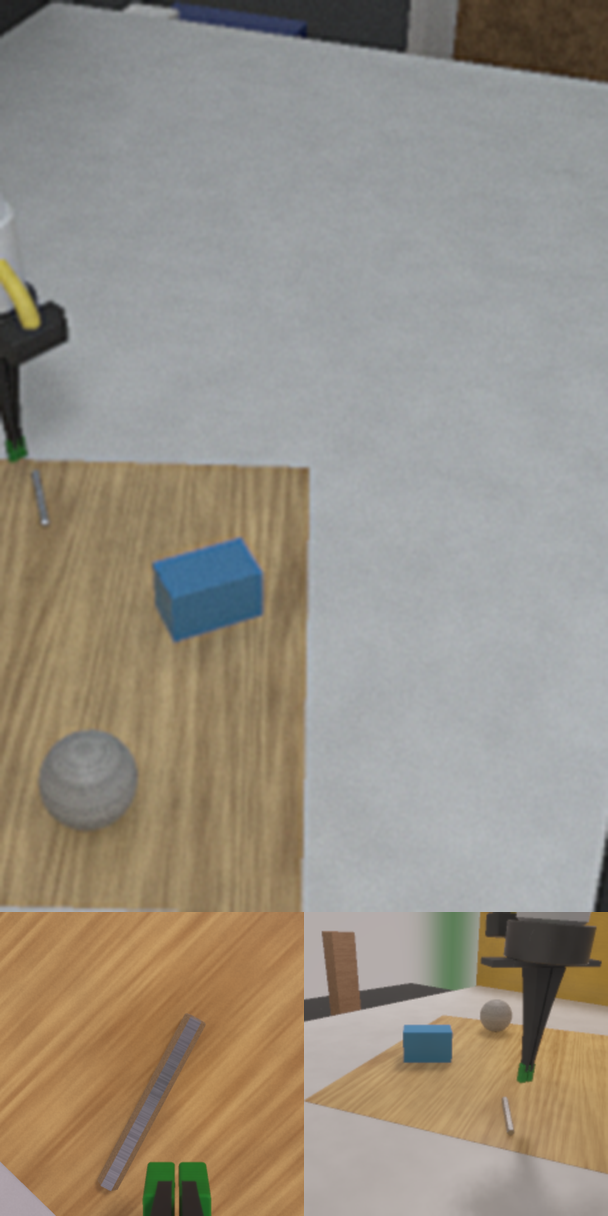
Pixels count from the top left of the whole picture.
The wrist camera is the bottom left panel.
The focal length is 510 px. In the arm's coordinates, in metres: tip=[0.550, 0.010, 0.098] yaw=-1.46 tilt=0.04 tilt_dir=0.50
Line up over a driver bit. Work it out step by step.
Driver bit: at (150, 1102)
Going straight down, the gripper lands at: (178, 1126)
Offset right in the picture ≈ -0.010 m
Offset up in the picture ≈ 0.010 m
Picture right, in the arm's axes = (cos(yaw), sin(yaw)) = (cos(-1.46), sin(-1.46)) = (0.111, -0.994)
Picture up, in the arm's axes = (-sin(yaw), cos(yaw)) = (0.994, 0.111)
Move = offset right × picture right + offset up × picture up = -0.010 × (0.111, -0.994) + 0.010 × (0.994, 0.111) = (0.009, 0.011) m
Goal = tip + move = (0.550, 0.010) + (0.009, 0.011) = (0.559, 0.021) m
Distance to move = √(0.009² + 0.011²) = 0.014 m
Already lined up (within 0.02 m)? 0.014 < 0.02, so yes
